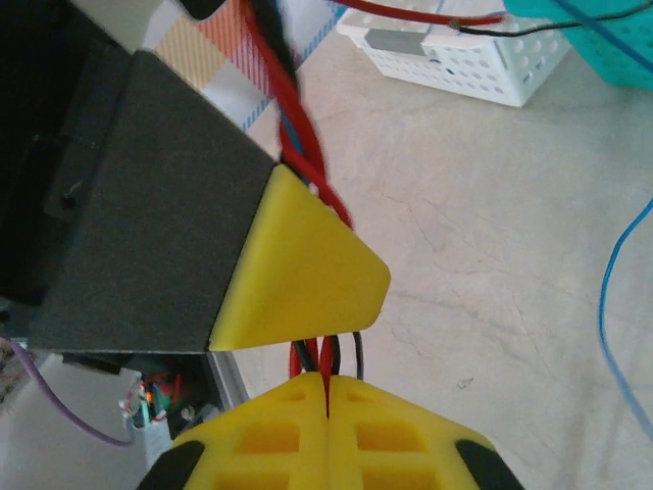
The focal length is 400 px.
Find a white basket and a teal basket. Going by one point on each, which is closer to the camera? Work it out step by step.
White basket: at (502, 70), depth ≈ 29.4 cm
Teal basket: at (634, 30), depth ≈ 20.8 cm
Comparison: 20.8 < 29.4
Closer to the camera: teal basket
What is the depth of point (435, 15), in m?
0.441
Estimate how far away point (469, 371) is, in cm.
26.6
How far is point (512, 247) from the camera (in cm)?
28.5
